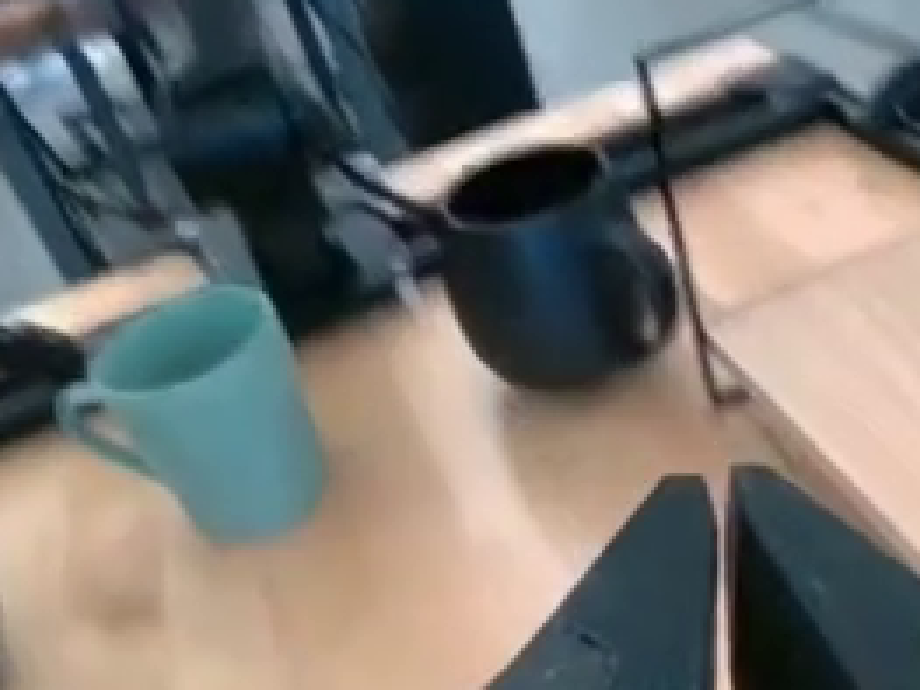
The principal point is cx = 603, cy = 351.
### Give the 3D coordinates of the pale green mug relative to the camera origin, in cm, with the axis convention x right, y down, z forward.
-16.2, 4.6, 53.0

